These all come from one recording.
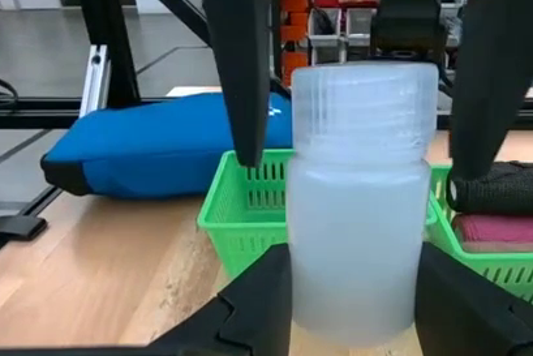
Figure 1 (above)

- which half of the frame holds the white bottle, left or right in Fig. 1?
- right
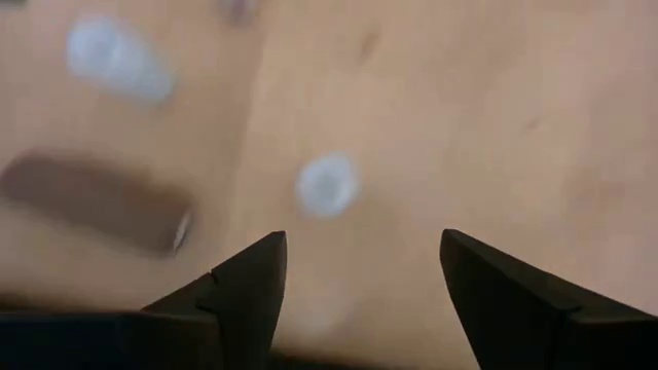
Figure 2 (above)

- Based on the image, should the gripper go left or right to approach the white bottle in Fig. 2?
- left
